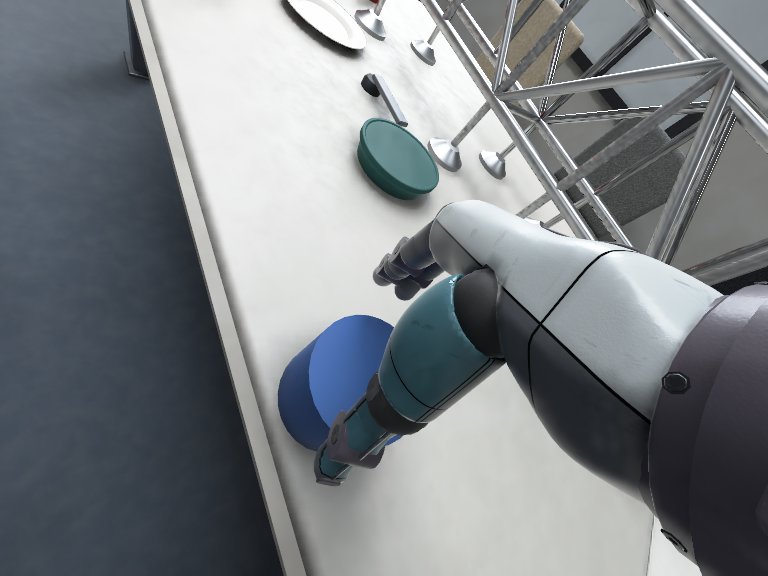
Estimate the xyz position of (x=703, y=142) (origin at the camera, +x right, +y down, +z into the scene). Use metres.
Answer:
(0.392, -0.179, 0.367)

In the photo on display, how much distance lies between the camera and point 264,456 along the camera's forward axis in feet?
0.768

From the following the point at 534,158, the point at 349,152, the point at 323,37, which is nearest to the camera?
the point at 349,152

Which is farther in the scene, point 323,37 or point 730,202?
point 730,202

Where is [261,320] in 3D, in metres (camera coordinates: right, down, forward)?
(-0.117, 0.031, 0.286)

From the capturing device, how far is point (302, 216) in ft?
1.213

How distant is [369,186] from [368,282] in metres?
0.177

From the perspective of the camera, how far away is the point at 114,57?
3.901 ft

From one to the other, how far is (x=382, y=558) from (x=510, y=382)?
0.280 metres

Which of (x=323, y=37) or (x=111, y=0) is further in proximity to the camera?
(x=111, y=0)

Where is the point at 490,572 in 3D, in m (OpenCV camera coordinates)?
(0.105, 0.280, 0.295)

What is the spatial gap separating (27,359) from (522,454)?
1.062 metres

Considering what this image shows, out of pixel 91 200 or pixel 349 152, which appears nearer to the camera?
pixel 349 152

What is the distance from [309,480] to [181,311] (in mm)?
874

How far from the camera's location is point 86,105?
104.3cm

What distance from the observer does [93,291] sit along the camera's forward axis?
0.823 meters

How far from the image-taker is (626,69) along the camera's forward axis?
1.965 m

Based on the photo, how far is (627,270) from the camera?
0.067 meters

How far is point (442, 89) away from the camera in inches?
33.67

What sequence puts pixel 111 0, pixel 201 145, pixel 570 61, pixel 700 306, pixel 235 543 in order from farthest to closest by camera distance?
1. pixel 570 61
2. pixel 111 0
3. pixel 235 543
4. pixel 201 145
5. pixel 700 306

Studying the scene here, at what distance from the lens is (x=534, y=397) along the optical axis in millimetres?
78

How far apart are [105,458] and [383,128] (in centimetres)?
94.7

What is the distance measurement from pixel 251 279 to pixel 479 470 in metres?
0.327
